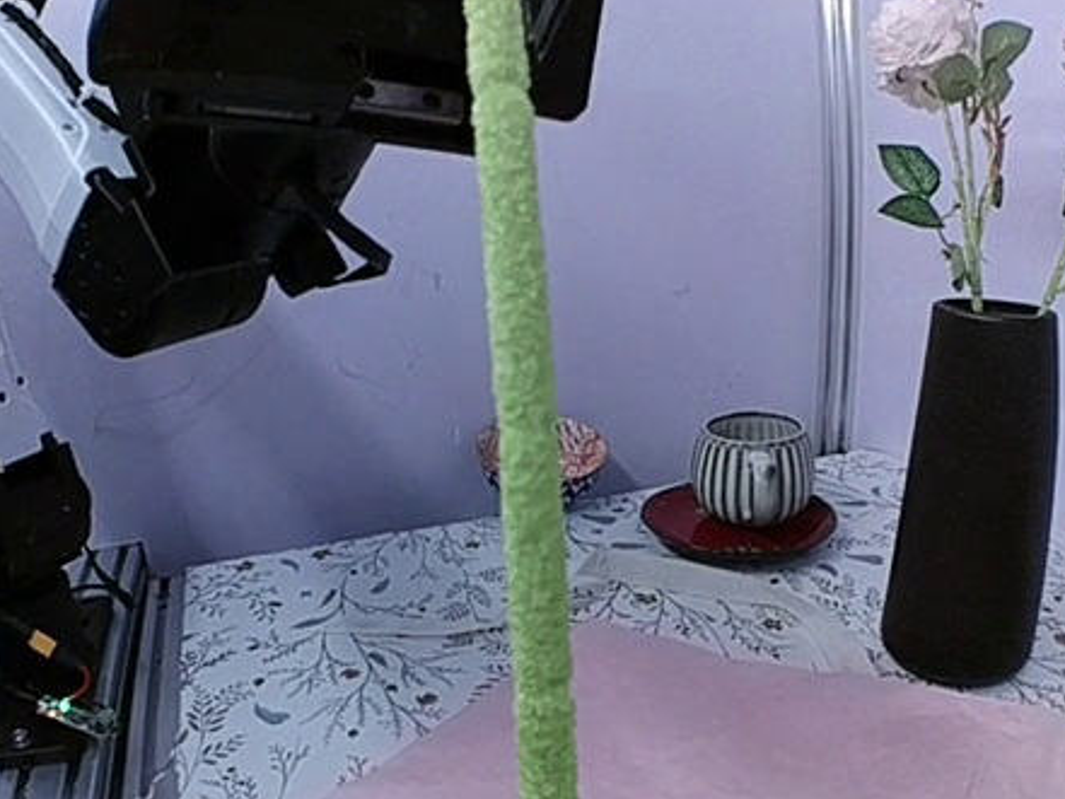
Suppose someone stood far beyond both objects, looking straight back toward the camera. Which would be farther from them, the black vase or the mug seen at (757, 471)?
the black vase
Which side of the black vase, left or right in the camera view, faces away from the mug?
right
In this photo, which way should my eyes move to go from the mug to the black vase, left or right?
right
